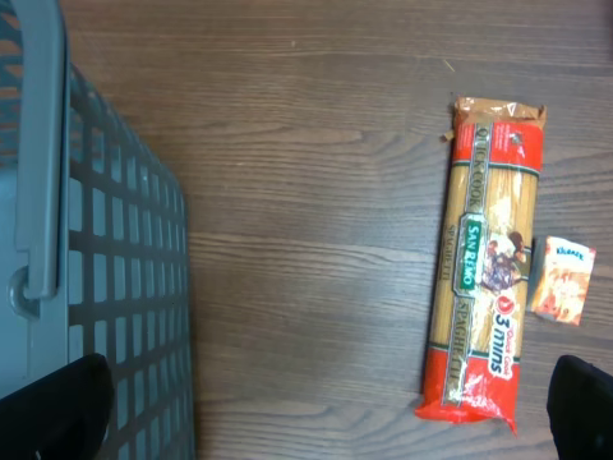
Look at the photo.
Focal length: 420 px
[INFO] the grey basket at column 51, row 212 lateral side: left
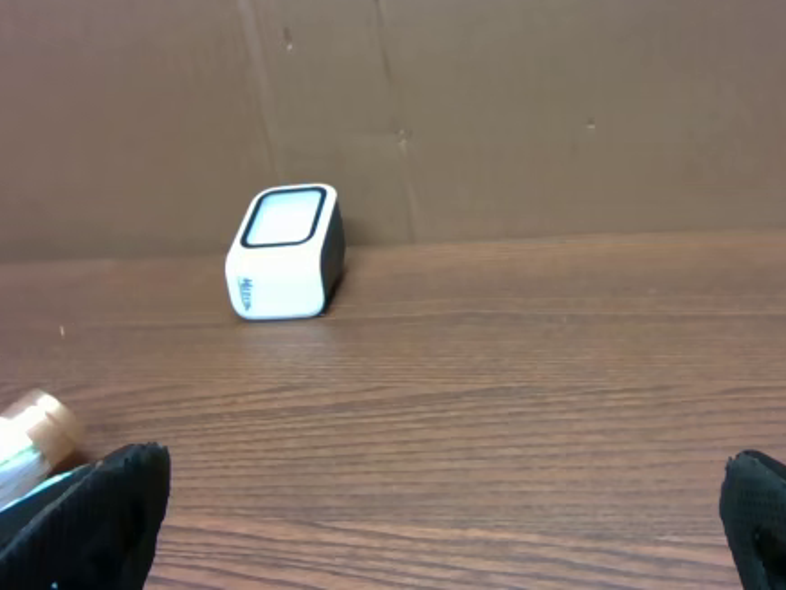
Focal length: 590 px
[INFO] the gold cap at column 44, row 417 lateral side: left
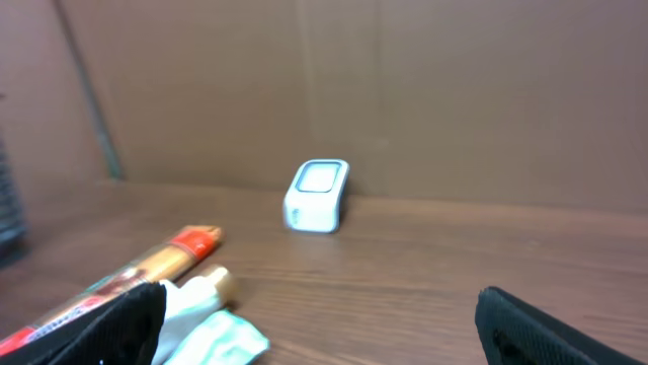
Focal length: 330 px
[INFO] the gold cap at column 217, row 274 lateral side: left
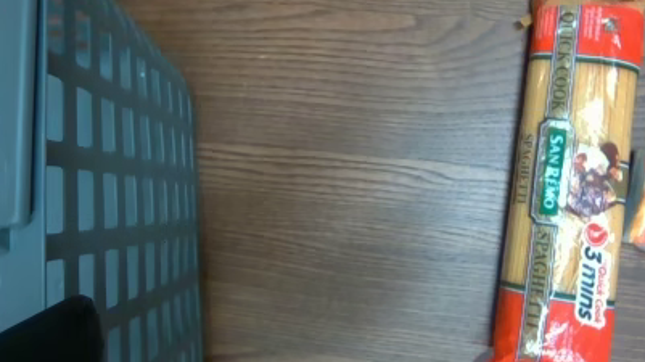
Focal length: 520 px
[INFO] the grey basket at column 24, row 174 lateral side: left
